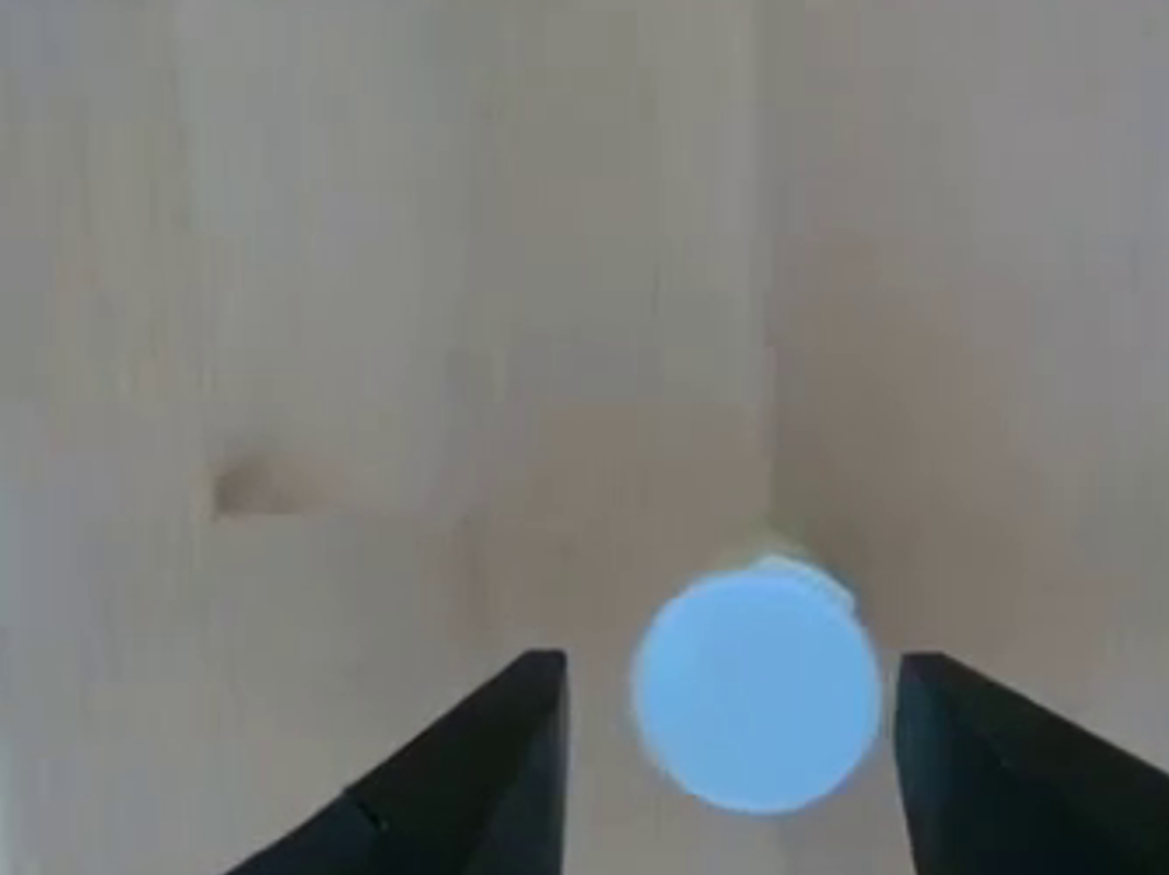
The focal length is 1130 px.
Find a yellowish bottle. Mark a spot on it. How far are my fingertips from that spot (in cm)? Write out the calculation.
Where the fingertips would meet: pixel (737, 720), depth ≈ 10.9 cm
Yellowish bottle: pixel (757, 687), depth ≈ 11.7 cm
Forward = object depth - fingertip depth = 11.7 - 10.9 = 0.8 cm
Right of the fingertips ≈ 0.3 cm
Down from the fingertips ≈ -0.2 cm
Straight-line distance = √(forward² + right² + down²) = √(0.8² + 0.3² + (-0.2)²) = 0.9 cm
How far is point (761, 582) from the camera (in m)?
0.12
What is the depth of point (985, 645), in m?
0.18
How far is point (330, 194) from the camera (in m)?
0.18
